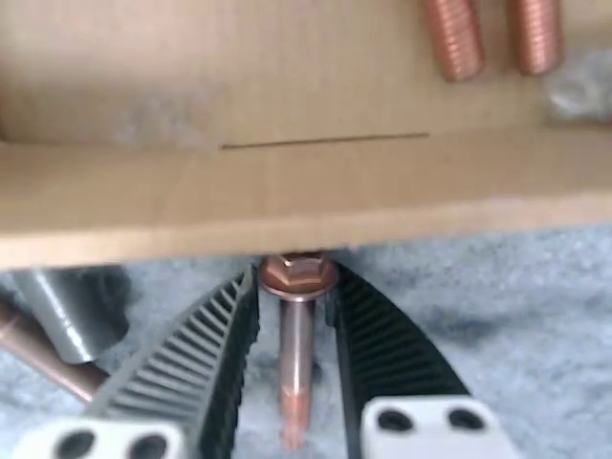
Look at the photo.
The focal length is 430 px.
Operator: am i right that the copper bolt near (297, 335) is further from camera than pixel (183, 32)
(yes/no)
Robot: Yes
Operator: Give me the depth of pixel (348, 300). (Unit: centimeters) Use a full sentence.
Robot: The z-distance from the camera to pixel (348, 300) is 10.9 centimeters.
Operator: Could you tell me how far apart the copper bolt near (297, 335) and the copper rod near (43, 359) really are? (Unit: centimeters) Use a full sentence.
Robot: The vector from the copper bolt near (297, 335) to the copper rod near (43, 359) has a length of 7.2 centimeters.
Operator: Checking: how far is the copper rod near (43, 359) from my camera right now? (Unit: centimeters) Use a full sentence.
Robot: The copper rod near (43, 359) has a depth from the camera of 12.3 centimeters.
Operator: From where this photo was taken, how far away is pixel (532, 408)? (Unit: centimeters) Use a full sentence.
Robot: The depth of pixel (532, 408) is 15.3 centimeters.
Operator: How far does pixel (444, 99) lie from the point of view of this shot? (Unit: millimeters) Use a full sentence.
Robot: Seen from the camera, pixel (444, 99) lies at a depth of 100 millimeters.
